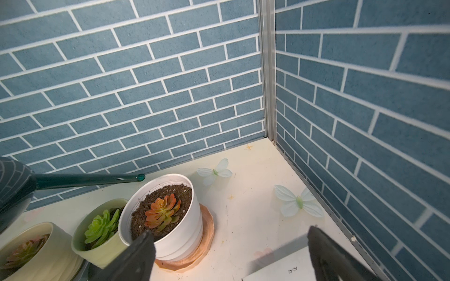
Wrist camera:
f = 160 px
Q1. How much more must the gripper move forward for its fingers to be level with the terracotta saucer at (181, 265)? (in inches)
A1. 4.4 inches.

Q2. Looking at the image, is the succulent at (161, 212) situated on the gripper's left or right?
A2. Left.

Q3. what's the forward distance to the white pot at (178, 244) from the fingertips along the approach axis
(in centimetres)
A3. 9.9 centimetres.

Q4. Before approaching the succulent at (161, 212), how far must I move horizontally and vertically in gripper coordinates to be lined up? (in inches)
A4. Left 4.6 inches; down 5.3 inches.

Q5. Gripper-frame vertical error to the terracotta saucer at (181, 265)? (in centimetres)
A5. Down 23.7 centimetres.

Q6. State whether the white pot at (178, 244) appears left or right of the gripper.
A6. Left.

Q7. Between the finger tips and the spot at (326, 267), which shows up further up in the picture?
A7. The finger tips.

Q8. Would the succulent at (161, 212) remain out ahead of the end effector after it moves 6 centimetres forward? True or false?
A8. True.

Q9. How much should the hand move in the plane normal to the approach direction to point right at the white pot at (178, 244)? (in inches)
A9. Left 3.1 inches; down 6.2 inches.

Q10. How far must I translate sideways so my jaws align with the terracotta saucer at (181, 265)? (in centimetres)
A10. Left 8.8 centimetres.

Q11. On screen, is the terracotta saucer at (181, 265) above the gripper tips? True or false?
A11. False.

